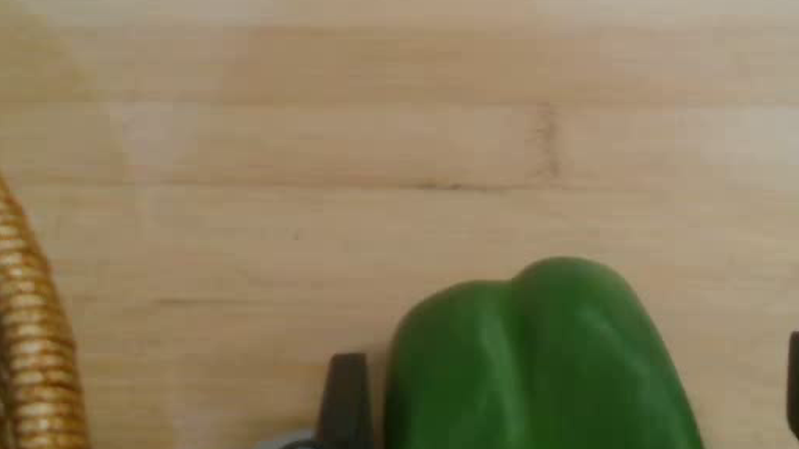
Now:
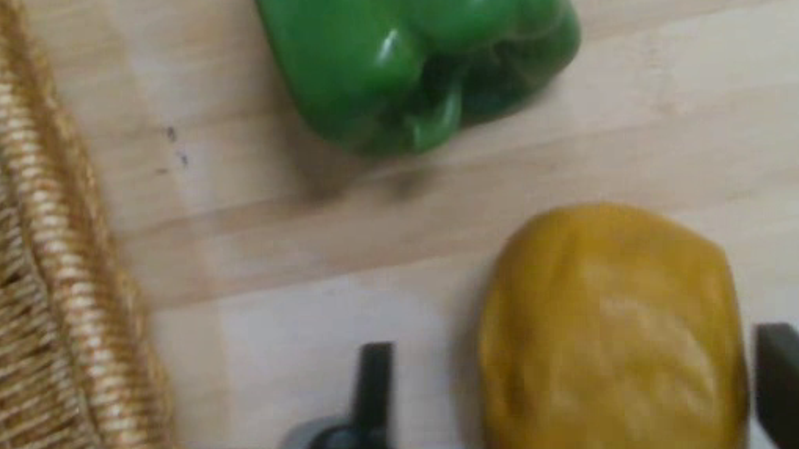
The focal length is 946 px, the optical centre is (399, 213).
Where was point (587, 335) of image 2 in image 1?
out of view
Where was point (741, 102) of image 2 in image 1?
out of view
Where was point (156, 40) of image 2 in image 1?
[213, 446]
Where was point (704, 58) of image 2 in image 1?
out of view
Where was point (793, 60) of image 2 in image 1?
out of view
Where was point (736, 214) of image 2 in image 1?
out of view
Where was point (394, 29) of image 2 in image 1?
out of view
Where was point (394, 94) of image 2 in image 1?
out of view
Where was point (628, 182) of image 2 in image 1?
out of view
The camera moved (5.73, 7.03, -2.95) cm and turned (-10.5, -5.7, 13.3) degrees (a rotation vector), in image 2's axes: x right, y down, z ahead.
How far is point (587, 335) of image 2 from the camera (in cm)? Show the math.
Match in image 1: out of view, so can't triangulate
Depth by eye ~ 18.9 cm
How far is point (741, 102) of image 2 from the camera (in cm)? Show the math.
Match in image 1: out of view, so can't triangulate
Depth by eye ~ 24.4 cm
